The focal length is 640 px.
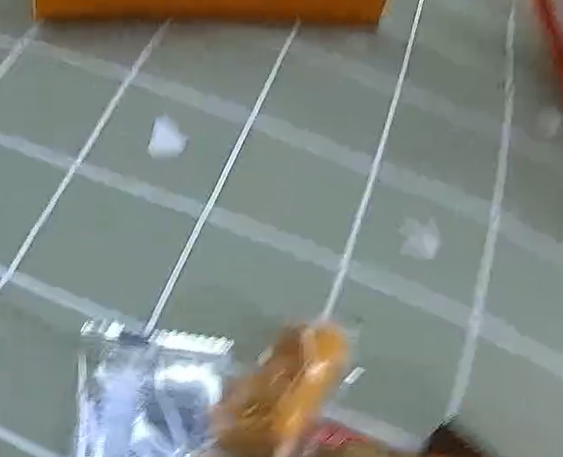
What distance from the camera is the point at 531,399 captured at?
0.21 m

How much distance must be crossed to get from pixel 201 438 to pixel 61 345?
2.00 inches

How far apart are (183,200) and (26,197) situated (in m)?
0.05

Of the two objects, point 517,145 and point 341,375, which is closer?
point 341,375

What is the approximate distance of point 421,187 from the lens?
24.7cm

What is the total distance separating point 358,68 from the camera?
0.909ft

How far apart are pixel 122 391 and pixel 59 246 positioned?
5.4 cm

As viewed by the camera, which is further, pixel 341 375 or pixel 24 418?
pixel 341 375

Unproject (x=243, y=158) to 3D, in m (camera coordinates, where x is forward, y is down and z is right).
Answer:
(0.237, -0.026, -0.013)

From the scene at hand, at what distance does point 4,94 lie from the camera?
0.771 feet

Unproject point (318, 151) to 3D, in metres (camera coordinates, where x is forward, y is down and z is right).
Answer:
(0.246, -0.029, 0.014)

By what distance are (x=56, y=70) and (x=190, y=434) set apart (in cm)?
15.4

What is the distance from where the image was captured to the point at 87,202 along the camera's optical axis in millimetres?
214

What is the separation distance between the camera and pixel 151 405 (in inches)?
7.07

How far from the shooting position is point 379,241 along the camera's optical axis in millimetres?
229

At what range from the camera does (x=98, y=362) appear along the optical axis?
18.5 centimetres

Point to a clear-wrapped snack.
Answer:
[137,442]

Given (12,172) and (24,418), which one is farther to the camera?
(12,172)
